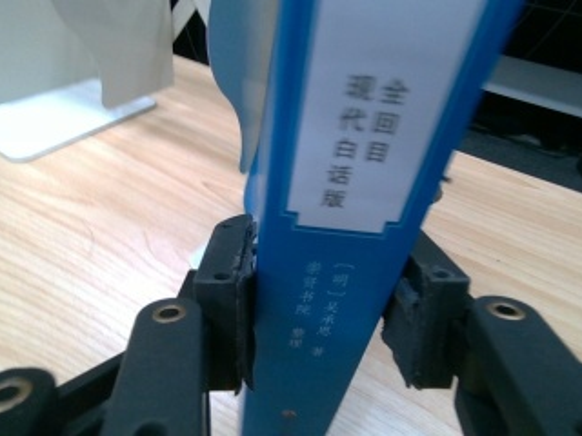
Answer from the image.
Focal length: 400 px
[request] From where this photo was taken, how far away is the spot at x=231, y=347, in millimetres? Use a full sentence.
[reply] The spot at x=231, y=347 appears at a camera distance of 73 mm.
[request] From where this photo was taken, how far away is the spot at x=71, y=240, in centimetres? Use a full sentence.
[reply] In this image, the depth of the spot at x=71, y=240 is roughly 22.3 cm.
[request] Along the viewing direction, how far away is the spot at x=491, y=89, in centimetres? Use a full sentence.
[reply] From where the picture was taken, the spot at x=491, y=89 is about 168.4 cm away.
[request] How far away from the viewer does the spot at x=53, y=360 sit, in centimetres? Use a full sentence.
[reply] Along the camera's viewing axis, the spot at x=53, y=360 is 16.9 cm out.
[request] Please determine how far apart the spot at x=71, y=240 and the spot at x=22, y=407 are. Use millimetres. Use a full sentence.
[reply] The spot at x=22, y=407 lies at a distance from the spot at x=71, y=240 of about 197 mm.
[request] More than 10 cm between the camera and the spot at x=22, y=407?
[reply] no
